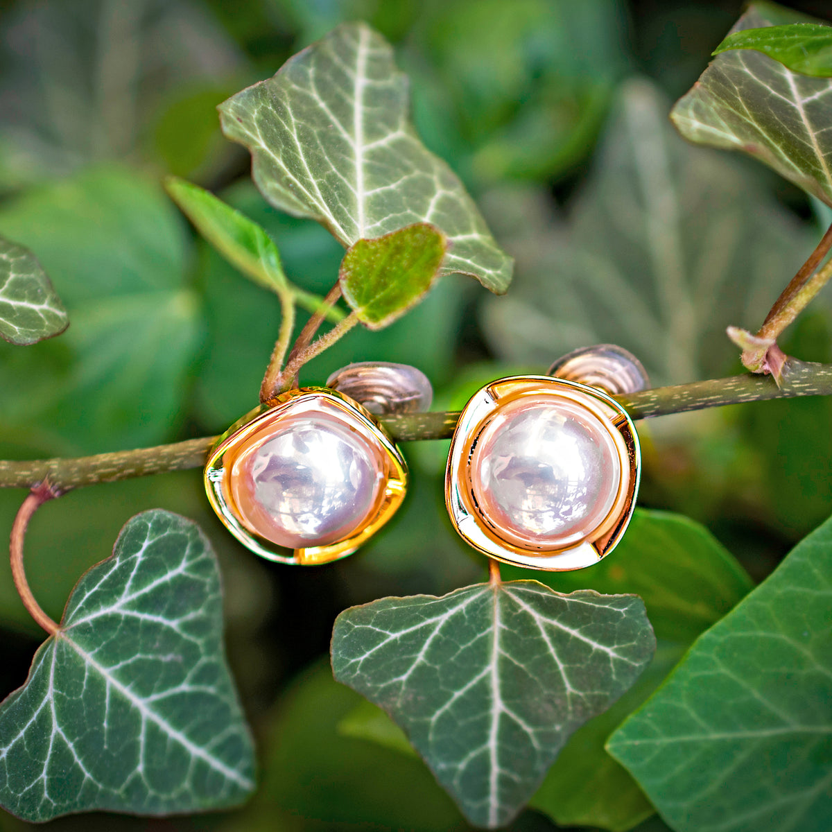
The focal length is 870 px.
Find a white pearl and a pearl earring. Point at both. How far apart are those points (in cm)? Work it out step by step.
White pearl: at (308, 482), depth ≈ 7.5 cm
Pearl earring: at (548, 462), depth ≈ 7.4 cm
Difference in the image plane ≈ 2.1 cm
Depth difference = 7.5 - 7.4 = 0.1 cm
Total distance = √(difference in the image plane² + depth difference²) = √(2.1² + 0.1²) = 2.1 cm
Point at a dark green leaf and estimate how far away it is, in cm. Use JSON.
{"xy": [642, 252], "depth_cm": 13.9}
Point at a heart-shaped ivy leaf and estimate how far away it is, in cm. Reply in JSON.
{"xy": [357, 153], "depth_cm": 8.5}
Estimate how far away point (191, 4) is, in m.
0.158
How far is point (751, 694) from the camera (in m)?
0.082
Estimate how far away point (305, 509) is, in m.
0.076
